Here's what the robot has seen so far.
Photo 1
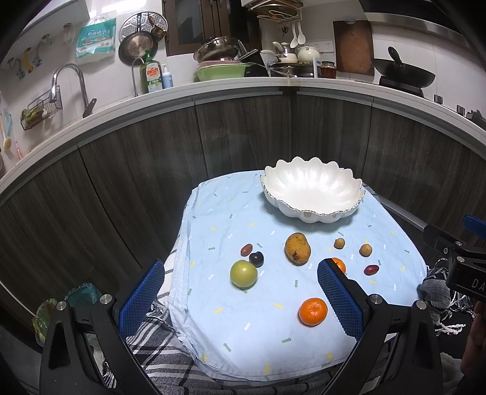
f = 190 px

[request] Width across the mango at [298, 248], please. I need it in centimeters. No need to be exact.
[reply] 5 cm
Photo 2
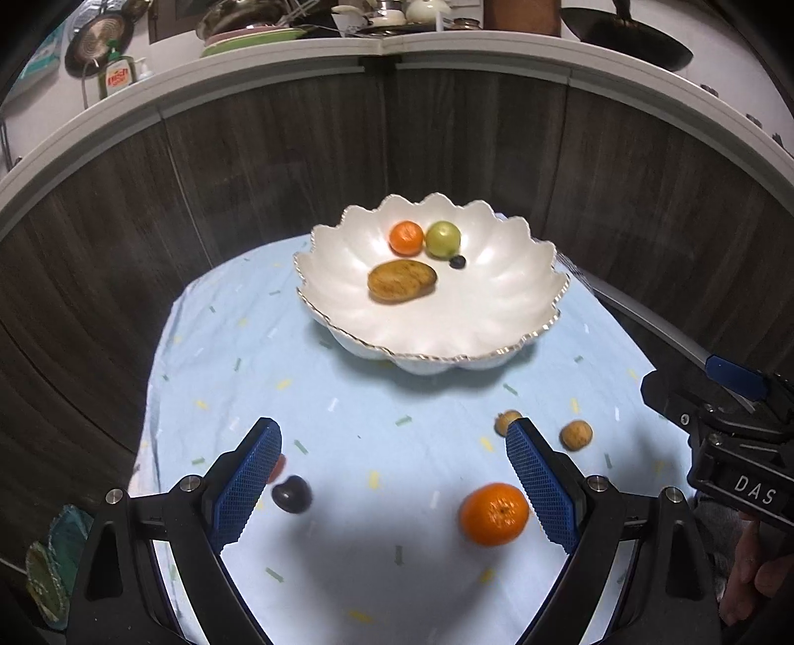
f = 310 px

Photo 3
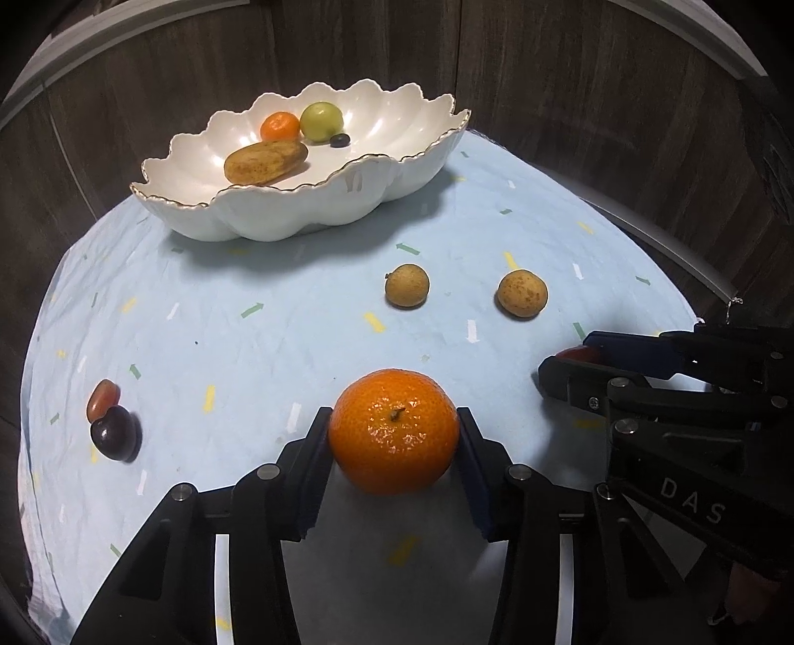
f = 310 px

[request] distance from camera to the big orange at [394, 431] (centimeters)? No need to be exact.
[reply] 9 cm
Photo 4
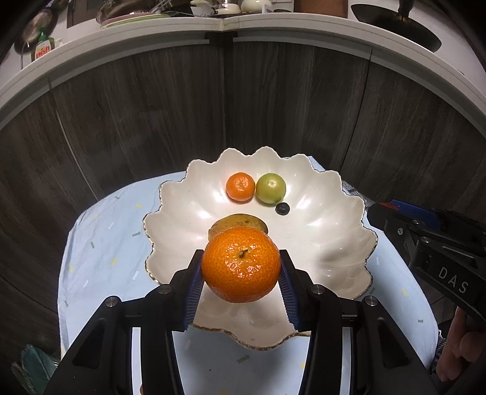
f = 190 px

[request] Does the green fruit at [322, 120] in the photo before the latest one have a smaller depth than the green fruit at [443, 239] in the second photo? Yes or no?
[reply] Yes
